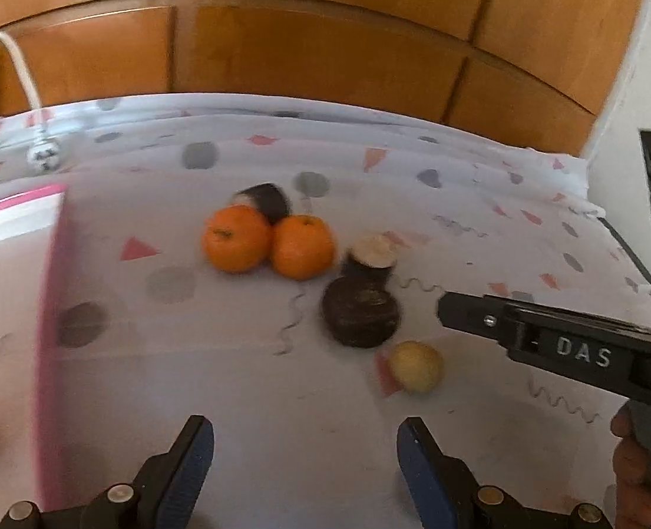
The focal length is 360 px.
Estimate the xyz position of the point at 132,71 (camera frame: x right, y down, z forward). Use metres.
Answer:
(-0.221, -0.243, 0.346)

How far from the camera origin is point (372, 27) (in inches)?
15.53

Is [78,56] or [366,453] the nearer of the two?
[366,453]

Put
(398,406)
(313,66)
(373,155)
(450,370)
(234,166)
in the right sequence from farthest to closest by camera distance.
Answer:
1. (313,66)
2. (373,155)
3. (234,166)
4. (450,370)
5. (398,406)

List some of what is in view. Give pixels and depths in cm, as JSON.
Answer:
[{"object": "pink tray", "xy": [49, 292], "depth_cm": 13.6}, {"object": "dark round fruit", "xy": [359, 313], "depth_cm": 18.0}, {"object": "small yellow fruit", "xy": [416, 366], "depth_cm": 16.8}]

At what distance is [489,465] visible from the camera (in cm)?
14.7

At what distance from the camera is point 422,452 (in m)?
0.09

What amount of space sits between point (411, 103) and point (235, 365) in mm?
461

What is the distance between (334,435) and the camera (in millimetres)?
145

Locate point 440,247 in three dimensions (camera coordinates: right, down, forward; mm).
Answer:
(94, -16, 287)

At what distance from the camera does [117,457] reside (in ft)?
0.36

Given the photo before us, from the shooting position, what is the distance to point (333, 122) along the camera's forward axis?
0.45 metres

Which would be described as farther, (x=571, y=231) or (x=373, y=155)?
(x=571, y=231)

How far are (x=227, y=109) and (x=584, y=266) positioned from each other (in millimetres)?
460

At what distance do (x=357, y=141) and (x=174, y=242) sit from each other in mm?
263

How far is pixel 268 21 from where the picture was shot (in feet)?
1.18

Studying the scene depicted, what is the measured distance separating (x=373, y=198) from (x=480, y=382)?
18.4 cm

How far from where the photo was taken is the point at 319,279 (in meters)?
0.22
